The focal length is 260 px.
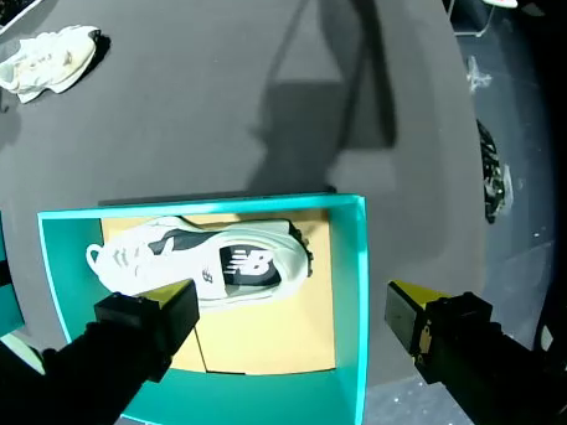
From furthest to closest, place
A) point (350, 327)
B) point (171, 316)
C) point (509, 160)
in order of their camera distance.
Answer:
point (509, 160)
point (350, 327)
point (171, 316)

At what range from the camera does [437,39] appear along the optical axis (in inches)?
13.18

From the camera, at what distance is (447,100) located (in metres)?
0.346

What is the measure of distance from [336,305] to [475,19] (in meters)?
2.020

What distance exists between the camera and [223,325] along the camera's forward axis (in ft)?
1.191

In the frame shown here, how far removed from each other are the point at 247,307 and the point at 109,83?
430 millimetres

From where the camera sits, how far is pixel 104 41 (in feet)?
1.078

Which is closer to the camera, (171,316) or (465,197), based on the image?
(171,316)

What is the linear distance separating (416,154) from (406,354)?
34.4 centimetres

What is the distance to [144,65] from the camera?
0.336 m

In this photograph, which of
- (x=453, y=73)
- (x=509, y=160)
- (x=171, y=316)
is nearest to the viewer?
(x=171, y=316)

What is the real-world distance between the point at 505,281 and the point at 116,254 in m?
1.946

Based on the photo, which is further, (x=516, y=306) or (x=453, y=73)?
(x=516, y=306)

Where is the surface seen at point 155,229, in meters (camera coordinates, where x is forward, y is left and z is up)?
(0.302, 0.160, -0.024)

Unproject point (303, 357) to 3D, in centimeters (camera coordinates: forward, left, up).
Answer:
(36.8, -2.7, -22.9)

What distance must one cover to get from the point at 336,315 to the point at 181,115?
14.11 inches

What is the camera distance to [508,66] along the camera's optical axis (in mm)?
1086

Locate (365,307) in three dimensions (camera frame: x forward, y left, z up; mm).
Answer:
(228, -75, -91)

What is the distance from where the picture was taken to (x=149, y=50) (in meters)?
0.334

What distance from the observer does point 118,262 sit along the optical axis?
28.6cm

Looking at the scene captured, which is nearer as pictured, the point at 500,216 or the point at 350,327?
the point at 350,327

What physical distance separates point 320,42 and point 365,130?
6.12 inches

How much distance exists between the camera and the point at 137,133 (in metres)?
0.346
